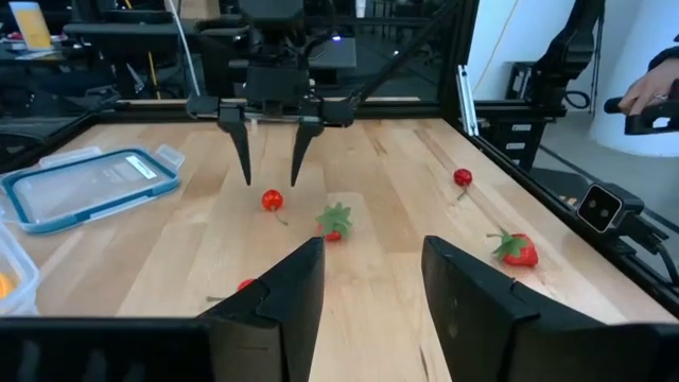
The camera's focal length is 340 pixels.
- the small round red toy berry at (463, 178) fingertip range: 41 cm
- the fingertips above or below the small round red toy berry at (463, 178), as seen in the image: below
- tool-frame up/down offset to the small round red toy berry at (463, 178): down 9 cm
